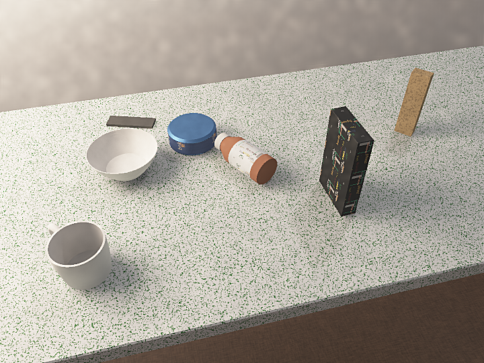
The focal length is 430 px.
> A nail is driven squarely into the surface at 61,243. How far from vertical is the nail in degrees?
About 87 degrees
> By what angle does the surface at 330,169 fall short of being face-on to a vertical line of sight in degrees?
About 90 degrees
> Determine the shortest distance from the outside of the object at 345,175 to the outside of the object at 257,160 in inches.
About 2.7 inches
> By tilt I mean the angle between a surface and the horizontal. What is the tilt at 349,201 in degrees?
About 90 degrees
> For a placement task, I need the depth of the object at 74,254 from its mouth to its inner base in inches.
About 2.2 inches
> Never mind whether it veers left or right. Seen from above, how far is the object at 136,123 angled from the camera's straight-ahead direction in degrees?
About 83 degrees
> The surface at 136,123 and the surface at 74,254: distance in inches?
About 11.9 inches
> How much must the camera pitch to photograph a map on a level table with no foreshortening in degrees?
About 46 degrees
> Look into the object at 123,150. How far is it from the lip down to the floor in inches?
About 1.4 inches
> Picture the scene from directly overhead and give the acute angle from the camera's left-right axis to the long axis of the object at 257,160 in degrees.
About 46 degrees
